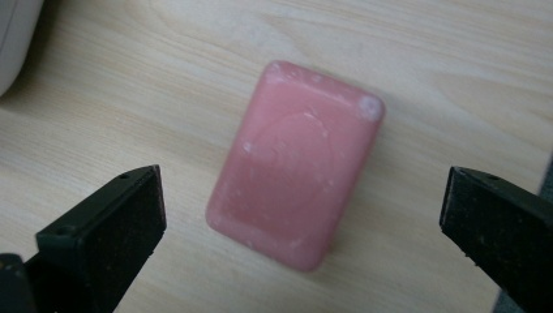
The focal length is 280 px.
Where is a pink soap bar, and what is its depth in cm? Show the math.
Location: (296, 162)
Edges: (258, 251), (330, 77)
Apparent size = sqrt((330 - 258)^2 + (251 - 77)^2) = 188 px
True size: about 7.5 cm
Depth = focal length * true size / apparent size = 280 * 7.5 / 188 = 11.2 cm
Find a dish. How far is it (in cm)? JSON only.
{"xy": [16, 39], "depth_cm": 13.2}
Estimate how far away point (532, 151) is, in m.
0.12
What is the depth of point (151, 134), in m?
0.15
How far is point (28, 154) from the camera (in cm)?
16.2
